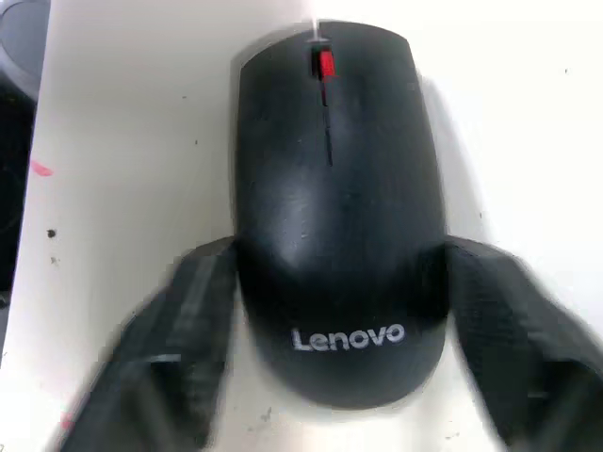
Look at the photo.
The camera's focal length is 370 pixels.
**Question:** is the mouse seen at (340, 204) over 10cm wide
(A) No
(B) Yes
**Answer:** A

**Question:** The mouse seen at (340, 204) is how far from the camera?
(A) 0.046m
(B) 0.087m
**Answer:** B

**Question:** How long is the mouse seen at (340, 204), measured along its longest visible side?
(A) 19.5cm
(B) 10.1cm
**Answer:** B

